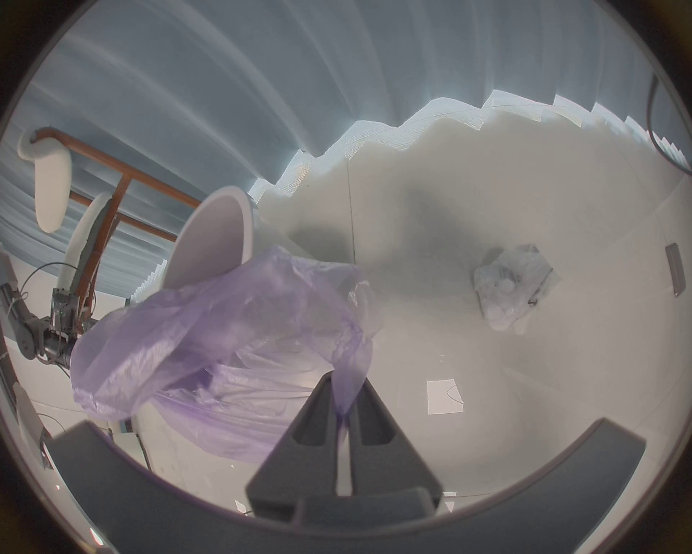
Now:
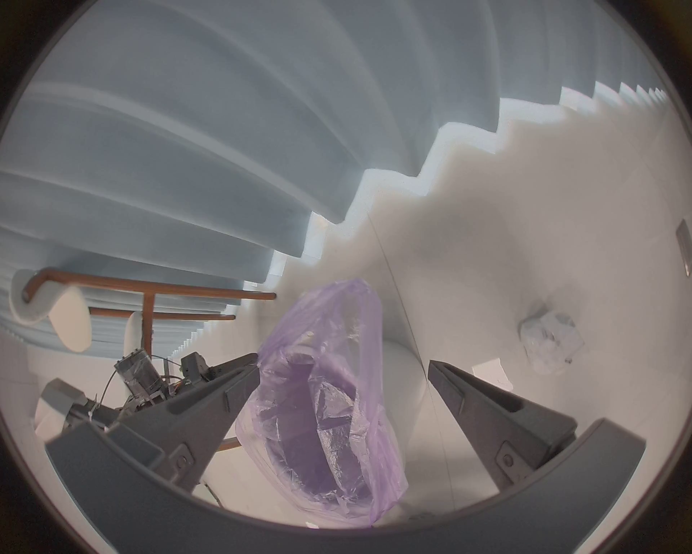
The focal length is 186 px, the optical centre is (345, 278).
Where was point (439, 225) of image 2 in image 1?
[408, 172]
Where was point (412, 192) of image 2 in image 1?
[394, 147]
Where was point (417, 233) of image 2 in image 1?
[386, 176]
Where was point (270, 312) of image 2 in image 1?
hidden
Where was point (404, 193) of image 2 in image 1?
[385, 146]
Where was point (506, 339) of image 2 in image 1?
[455, 284]
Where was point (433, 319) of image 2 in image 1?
[379, 252]
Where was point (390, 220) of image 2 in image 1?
[365, 164]
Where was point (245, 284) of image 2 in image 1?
hidden
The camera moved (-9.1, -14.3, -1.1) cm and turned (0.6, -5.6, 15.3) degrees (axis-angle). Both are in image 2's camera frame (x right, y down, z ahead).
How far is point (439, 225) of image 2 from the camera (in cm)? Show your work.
In image 1: (408, 172)
Lens distortion: too large to triangulate
Depth by eye ≈ 35.4 cm
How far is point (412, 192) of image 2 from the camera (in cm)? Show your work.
In image 1: (394, 147)
Lens distortion: too large to triangulate
Depth by eye ≈ 39.6 cm
